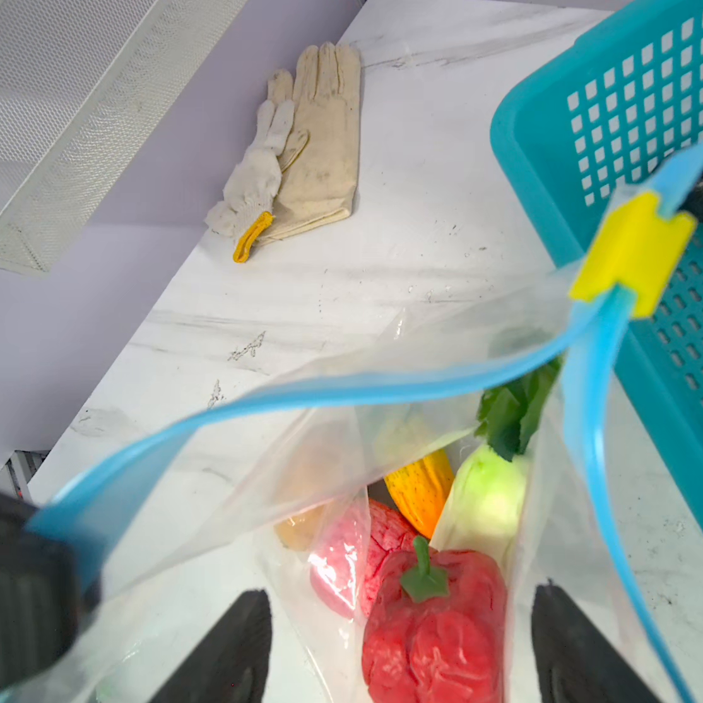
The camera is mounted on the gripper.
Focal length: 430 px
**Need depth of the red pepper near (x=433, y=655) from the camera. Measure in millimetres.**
The scene depth at the red pepper near (x=433, y=655) is 151 mm.

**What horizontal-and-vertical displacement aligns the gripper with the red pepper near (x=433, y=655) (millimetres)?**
The planar move that aligns the end effector with the red pepper near (x=433, y=655) is 15 mm to the right and 67 mm down.

